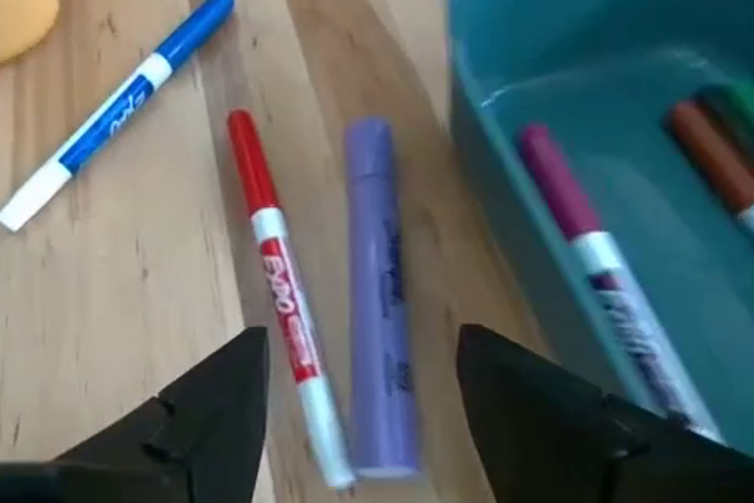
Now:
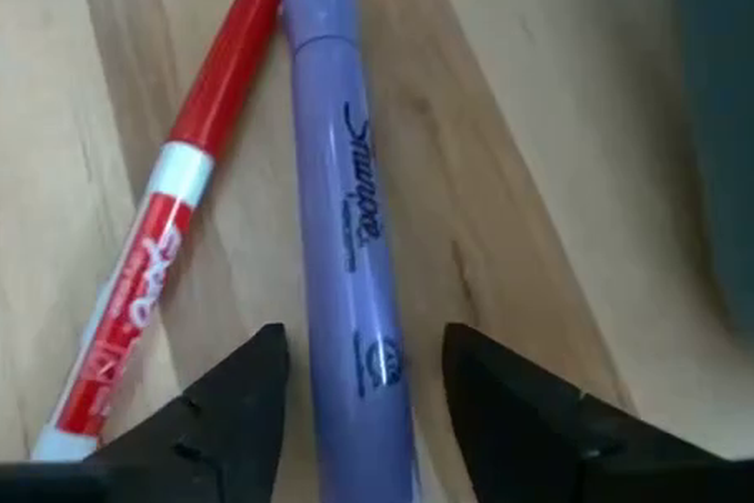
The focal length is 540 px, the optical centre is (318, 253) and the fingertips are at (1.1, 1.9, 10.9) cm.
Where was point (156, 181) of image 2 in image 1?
[257, 236]
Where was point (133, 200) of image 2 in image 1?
[234, 268]
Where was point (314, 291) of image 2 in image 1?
[357, 328]
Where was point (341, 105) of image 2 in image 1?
[381, 219]
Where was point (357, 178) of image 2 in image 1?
[391, 263]
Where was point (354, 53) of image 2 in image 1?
[387, 185]
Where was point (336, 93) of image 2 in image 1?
[376, 210]
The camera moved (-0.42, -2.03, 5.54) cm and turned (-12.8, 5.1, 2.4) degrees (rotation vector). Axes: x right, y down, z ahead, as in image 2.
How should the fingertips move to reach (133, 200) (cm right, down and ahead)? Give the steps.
Same point in image 1: (234, 268)
Lens distortion: small
With the camera's turn undone = (234, 268) rotated by (12.8, -5.1, -2.4) degrees = (180, 150)
Parallax in y = 150 − 200 = -50 px
Pixels from centre = 150 − 253 = -103 px
Depth = (focal length × move down − pixels from centre × move ahead) / parallax = (540 × (-2.03) − (-103) × 5.54) / (-50) = (-1096.2 − (-570.62)) / (-50) = -525.58 / (-50) = 10.5 cm
Right of the camera = (x − centre x) × depth / focal length = (133 − 318) × 10.5 / 540 = -3.6 cm
Down from the camera = (y − centre y) × depth / focal length = (200 − 253) × 10.5 / 540 = -1.0 cm
From the fingertips = (right, down, depth) − fingertips = (-3.6, -1.0, 10.5) − (1.1, 1.9, 10.9) = (-4.7, -2.9, -0.4) cm
Would the fingertips close on that exact spot? no
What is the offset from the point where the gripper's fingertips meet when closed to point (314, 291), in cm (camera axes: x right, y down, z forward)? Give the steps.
Same point in image 1: (357, 328)
Lens distortion: small
With the camera's turn undone = (357, 328) rotated by (12.8, -5.1, -2.4) degrees = (309, 206)
Parallax in y = 206 − 291 = -85 px
Pixels from centre = 206 − 253 = -47 px
Depth = (focal length × move down − pixels from centre × move ahead) / parallax = (540 × (-2.03) − (-47) × 5.54) / (-85) = (-1096.2 − (-260.38)) / (-85) = -835.82 / (-85) = 9.8 cm
Right of the camera = (x − centre x) × depth / focal length = (314 − 318) × 9.8 / 540 = -0.1 cm
Down from the camera = (y − centre y) × depth / focal length = (291 − 253) × 9.8 / 540 = 0.7 cm
From the fingertips = (right, down, depth) − fingertips = (-0.1, 0.7, 9.8) − (1.1, 1.9, 10.9) = (-1.2, -1.2, -1.1) cm
Would the fingertips close on that exact spot? maybe
